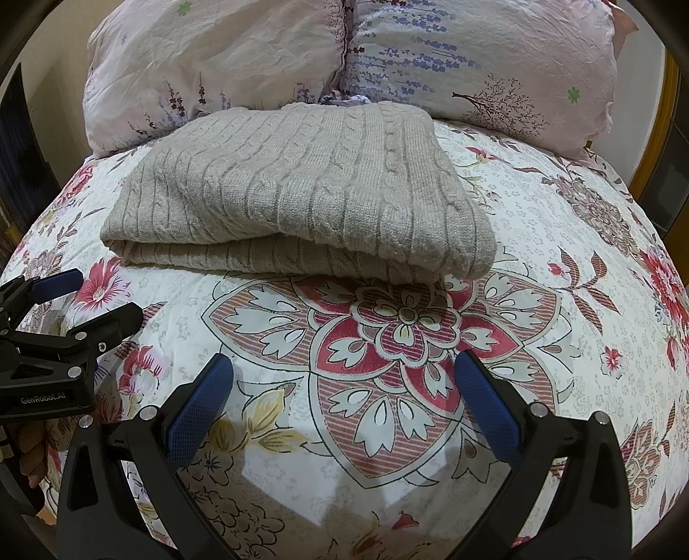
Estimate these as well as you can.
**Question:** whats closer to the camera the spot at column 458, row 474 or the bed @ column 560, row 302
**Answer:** The spot at column 458, row 474

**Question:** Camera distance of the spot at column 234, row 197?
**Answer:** 3.8 in

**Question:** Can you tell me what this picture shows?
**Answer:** A folded beige cable-knit item lies on a bed with a floral cover and pillows, with black gripper jaws with blue pads in the foreground.

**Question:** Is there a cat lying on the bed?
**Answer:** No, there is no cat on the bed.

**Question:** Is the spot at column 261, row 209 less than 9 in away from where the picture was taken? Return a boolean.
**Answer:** True

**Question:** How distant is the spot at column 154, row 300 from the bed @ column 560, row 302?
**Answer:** 9.2 in

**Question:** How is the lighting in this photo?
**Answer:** Bright enough, with soft shadows

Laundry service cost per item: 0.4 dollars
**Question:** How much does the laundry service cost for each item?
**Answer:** The laundry service costs 0.4 dollars per item.

